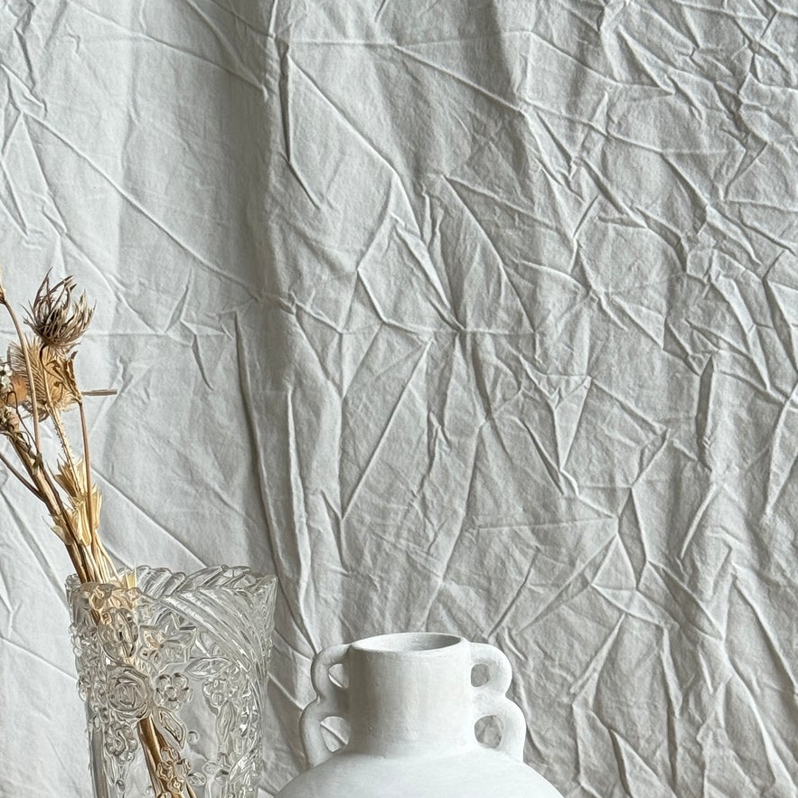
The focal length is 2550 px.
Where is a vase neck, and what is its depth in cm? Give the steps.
Pixel: (410, 695)
Edge pixels: (349, 697), (471, 695)
Size in the image = √((471 − 349)² + (697 − 695)²) = 122 px
Actual size ≈ 7.2 cm
Depth = focal length × actual size ÷ size in the image = 2550 × 7.2 ÷ 122 = 150.5 cm
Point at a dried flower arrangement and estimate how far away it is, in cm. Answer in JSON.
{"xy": [62, 485], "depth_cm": 156.2}
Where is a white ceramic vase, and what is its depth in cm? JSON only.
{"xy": [416, 773], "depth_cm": 149.4}
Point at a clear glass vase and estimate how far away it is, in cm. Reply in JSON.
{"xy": [175, 737], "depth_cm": 148.2}
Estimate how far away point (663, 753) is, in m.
1.79
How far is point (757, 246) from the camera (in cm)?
170.6
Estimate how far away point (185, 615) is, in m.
1.47
